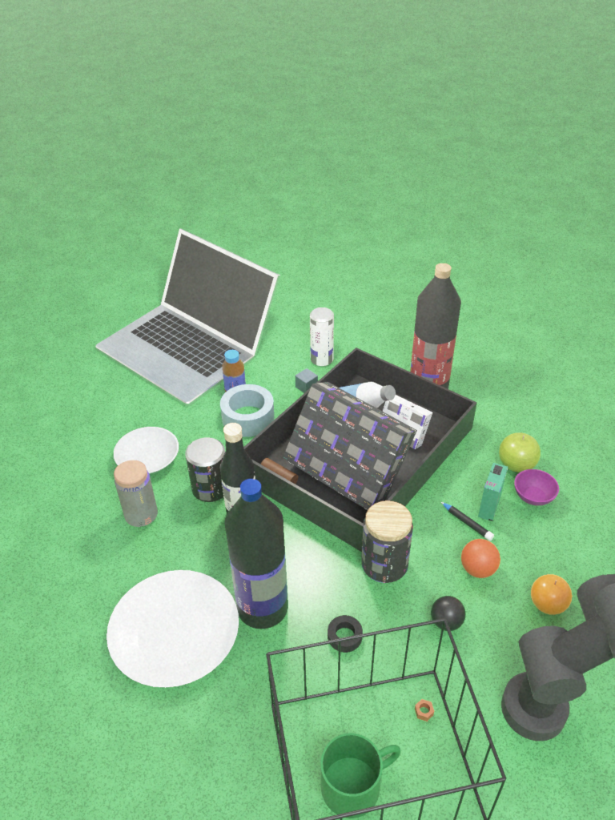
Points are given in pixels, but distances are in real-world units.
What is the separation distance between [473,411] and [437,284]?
269mm

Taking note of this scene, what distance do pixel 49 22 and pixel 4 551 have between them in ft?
10.118

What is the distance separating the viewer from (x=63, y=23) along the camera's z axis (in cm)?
359.0

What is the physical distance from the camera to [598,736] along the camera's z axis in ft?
3.765

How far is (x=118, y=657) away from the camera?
48.46 inches

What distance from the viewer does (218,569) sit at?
137.3cm

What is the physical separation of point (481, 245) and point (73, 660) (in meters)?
1.510

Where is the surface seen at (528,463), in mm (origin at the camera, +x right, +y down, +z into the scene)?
(427, 103, 1485)

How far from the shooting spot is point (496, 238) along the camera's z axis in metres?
2.165

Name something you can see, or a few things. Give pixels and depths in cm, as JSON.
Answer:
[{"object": "can", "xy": [322, 336], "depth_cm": 170.9}, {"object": "box", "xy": [348, 444], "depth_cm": 142.6}]

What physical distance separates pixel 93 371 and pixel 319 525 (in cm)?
68.7

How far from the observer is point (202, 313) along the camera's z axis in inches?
73.32

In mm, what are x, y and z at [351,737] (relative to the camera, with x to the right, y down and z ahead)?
(62, 458, 1078)

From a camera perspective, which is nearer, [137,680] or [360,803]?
[360,803]

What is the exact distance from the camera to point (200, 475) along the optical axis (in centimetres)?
142.8

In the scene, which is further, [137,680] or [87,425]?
[87,425]

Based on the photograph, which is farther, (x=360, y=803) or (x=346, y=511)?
(x=346, y=511)

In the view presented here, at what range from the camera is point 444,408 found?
163.1 centimetres
